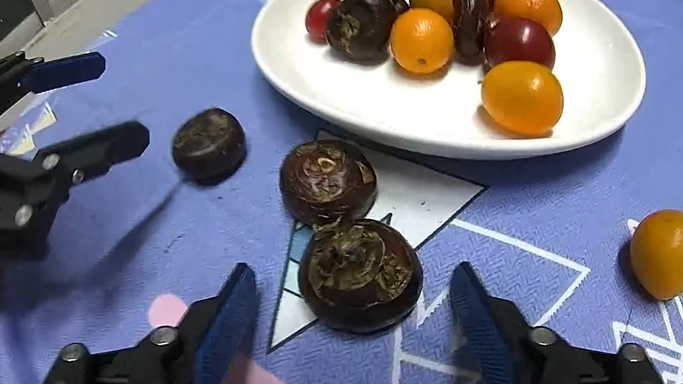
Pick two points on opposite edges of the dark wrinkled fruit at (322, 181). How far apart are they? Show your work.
True size: about 4.0 cm
Endpoints: (279, 186), (375, 177)
Size in pixels = sqrt((375 - 279)^2 + (186 - 177)^2) = 96 px
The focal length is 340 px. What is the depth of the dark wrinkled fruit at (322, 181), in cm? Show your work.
Distance = focal length * true size / size in pixels = 340 * 4.0 / 96 = 14.2 cm
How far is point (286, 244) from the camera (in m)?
0.142
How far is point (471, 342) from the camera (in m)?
0.092
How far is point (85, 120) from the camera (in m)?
0.232
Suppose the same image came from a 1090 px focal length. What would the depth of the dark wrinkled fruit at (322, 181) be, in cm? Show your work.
Distance = focal length * true size / size in pixels = 1090 * 4.0 / 96 = 45.4 cm
